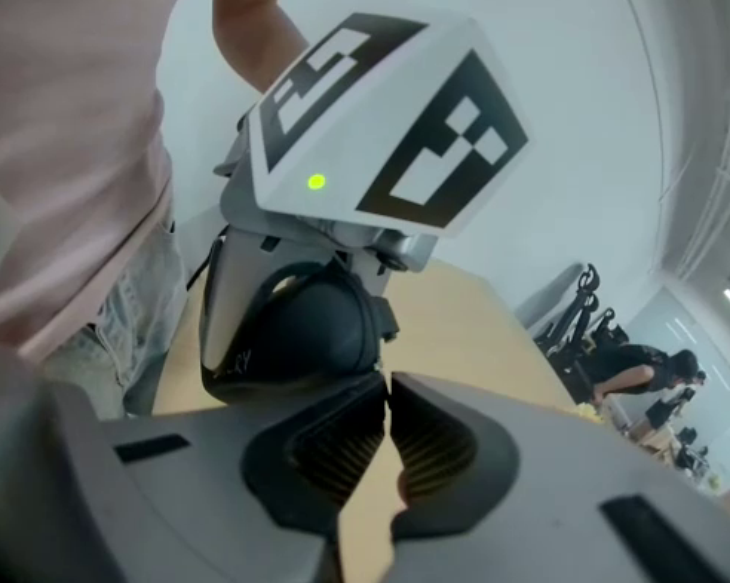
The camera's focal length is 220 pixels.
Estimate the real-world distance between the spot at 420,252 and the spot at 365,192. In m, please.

~0.050 m

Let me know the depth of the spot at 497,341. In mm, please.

571 mm.

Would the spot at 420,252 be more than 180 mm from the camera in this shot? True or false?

false

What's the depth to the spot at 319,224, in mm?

Looks like 103 mm.

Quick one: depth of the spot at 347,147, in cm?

Its depth is about 5.7 cm.

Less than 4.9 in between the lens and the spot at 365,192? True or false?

true

